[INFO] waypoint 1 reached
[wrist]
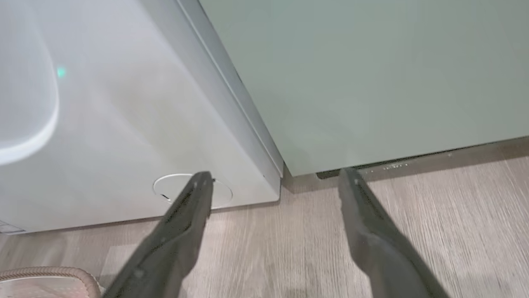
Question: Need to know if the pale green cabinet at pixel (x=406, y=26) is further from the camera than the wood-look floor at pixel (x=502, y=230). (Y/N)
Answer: N

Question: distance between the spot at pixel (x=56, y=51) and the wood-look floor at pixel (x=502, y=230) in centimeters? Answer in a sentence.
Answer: It's about 51.7cm.

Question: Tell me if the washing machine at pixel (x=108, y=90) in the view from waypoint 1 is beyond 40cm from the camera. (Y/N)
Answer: N

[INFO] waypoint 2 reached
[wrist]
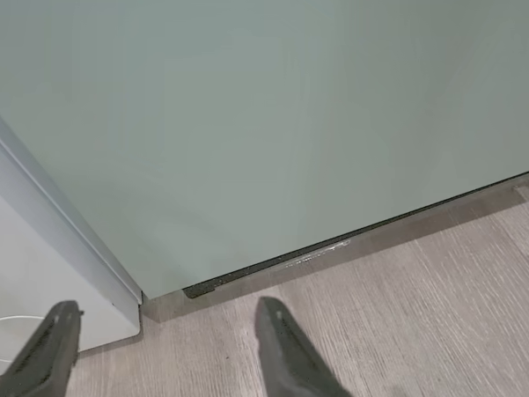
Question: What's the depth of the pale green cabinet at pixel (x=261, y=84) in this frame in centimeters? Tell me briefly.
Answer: 28.7cm, roughly.

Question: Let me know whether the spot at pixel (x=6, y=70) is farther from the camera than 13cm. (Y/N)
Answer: Y

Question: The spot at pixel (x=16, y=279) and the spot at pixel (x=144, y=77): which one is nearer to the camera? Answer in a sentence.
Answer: The spot at pixel (x=144, y=77) is the nearer one.

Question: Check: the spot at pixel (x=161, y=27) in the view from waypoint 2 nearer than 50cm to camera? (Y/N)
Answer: Y

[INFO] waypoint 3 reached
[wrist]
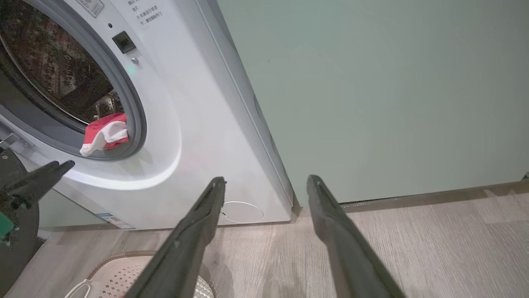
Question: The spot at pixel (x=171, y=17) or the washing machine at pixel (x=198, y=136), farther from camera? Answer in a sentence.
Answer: I'd go with the washing machine at pixel (x=198, y=136).

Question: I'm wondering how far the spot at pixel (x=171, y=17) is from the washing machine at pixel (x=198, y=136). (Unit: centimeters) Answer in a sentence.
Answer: They're about 16.9cm apart.

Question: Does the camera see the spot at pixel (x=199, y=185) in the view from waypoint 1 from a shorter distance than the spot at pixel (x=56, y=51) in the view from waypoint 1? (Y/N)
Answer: Y

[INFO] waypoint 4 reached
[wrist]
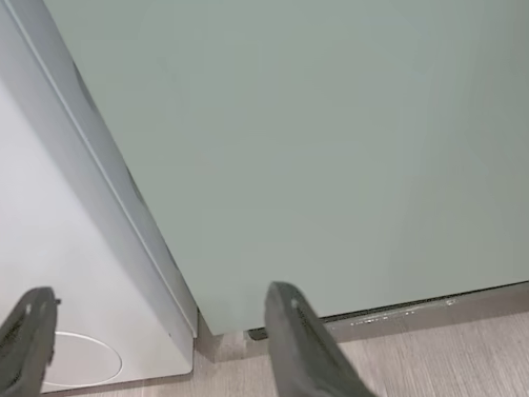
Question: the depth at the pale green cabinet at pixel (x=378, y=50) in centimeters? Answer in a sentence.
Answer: I'd estimate 28.1cm.

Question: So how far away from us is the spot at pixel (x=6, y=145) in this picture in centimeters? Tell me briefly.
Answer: 27.8cm.

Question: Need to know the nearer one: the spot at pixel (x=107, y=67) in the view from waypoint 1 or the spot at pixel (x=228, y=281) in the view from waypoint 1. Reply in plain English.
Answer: Should be the spot at pixel (x=107, y=67) in the view from waypoint 1.

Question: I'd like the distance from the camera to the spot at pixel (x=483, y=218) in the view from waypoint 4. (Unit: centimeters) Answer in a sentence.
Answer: I'd estimate 38.7cm.

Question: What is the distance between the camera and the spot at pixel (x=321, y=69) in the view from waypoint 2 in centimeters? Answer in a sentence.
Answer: I'd say 29.5cm.

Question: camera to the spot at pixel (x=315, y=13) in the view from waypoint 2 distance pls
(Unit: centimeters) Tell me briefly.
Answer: Roughly 26.6cm.

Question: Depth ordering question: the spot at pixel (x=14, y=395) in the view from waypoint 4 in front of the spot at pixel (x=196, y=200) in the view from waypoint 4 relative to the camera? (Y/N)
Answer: Y

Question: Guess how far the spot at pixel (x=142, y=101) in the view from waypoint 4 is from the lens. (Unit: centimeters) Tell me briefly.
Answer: Roughly 27.9cm from the viewpoint.

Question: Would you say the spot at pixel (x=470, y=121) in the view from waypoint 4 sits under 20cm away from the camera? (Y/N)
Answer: N

